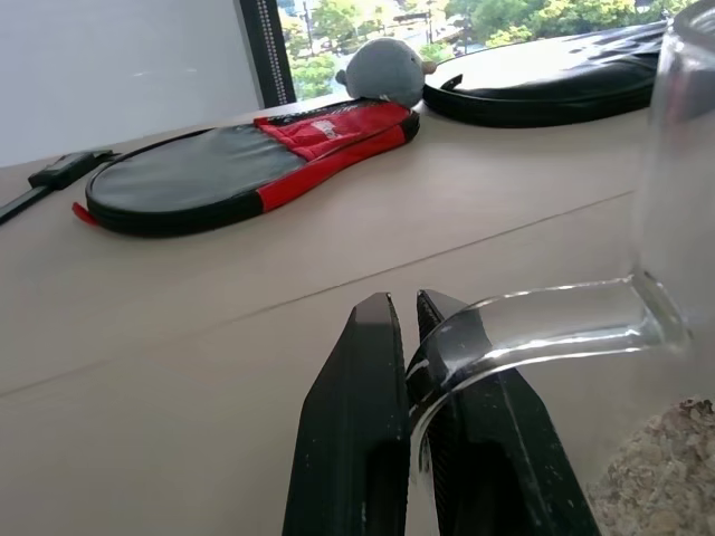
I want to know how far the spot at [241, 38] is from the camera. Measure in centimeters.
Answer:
Roughly 88.2 cm
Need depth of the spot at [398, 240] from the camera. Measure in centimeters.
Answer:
Roughly 23.1 cm
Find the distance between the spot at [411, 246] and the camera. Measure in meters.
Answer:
Roughly 0.225 m
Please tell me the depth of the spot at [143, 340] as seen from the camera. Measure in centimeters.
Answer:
Roughly 18.8 cm
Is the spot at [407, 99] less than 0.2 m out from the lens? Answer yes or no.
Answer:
No
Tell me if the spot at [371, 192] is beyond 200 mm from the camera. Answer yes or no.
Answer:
Yes
